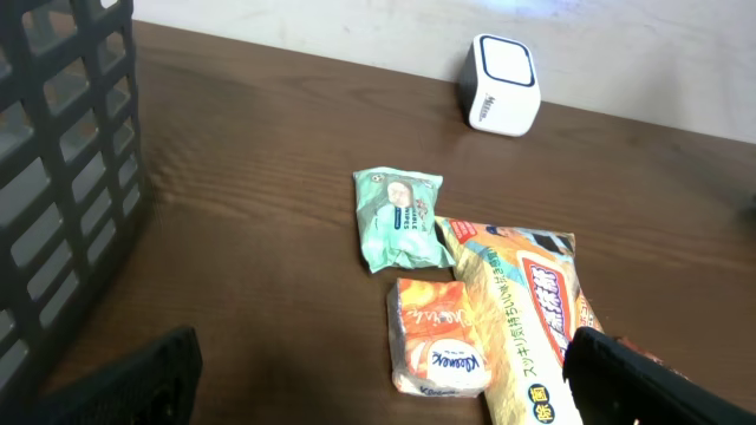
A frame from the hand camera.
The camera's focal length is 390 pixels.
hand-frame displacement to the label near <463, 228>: 2.7in to the right, 3.1in down, 8.2in forward.
